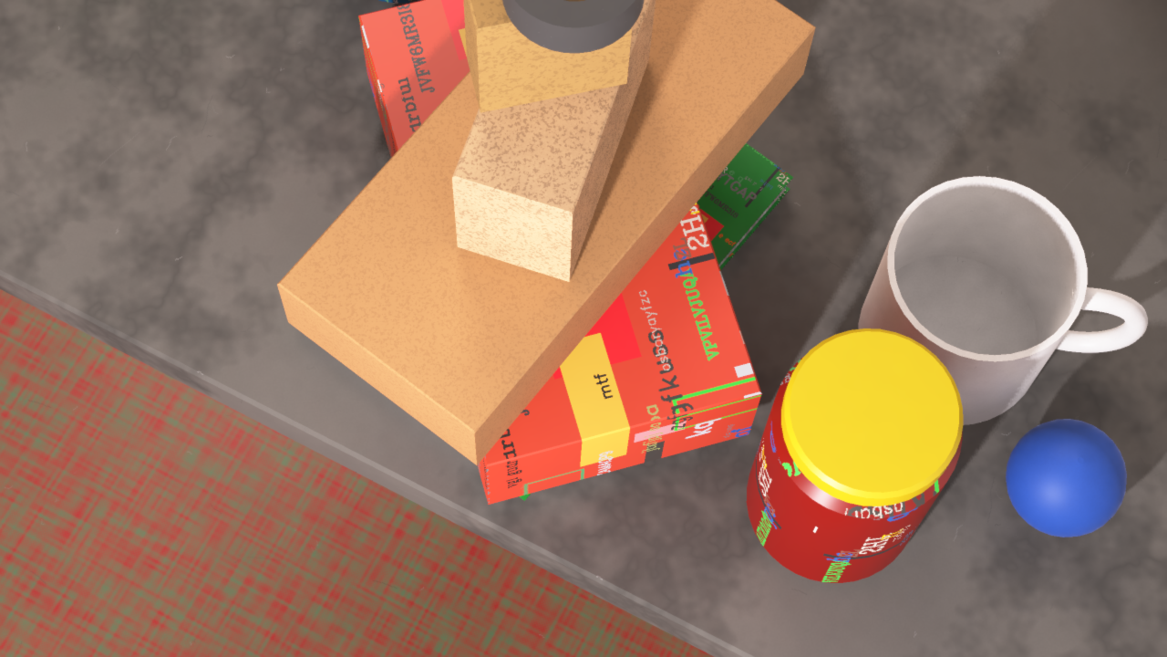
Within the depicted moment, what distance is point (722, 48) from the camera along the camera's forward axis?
922mm

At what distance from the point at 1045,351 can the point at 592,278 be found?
0.673 ft

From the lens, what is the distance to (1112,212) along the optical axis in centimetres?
103.0

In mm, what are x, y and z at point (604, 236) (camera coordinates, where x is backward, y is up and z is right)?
(-888, 39, 9)

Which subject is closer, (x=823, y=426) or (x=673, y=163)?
(x=823, y=426)

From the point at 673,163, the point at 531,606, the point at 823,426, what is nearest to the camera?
the point at 823,426

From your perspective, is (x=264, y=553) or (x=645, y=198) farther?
(x=264, y=553)

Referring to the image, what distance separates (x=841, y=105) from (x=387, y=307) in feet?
0.961

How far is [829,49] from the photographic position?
1059 mm

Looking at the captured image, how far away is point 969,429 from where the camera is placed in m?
0.988

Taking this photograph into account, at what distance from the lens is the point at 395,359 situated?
34.09 inches

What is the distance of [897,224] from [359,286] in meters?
0.242

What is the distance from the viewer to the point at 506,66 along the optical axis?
0.798m

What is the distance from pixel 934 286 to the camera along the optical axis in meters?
1.009

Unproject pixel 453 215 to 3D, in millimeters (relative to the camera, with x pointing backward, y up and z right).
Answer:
(-890, 48, -56)

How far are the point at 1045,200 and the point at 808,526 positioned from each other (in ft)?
0.612

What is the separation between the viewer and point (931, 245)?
3.283 feet

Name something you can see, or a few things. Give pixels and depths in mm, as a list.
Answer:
- ball [1066, 477]: 925 mm
